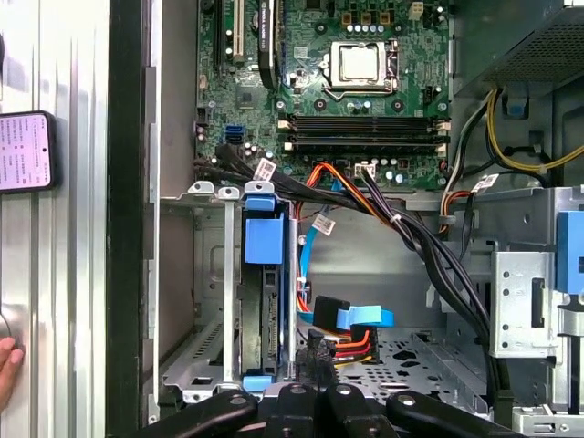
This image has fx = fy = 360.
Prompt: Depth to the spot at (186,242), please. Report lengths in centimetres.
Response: approx. 33.5 cm

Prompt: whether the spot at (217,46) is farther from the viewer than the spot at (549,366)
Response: yes

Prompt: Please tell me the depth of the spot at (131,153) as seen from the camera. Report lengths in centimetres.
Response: approx. 19.4 cm

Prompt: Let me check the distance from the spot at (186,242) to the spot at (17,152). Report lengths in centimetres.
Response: approx. 20.1 cm

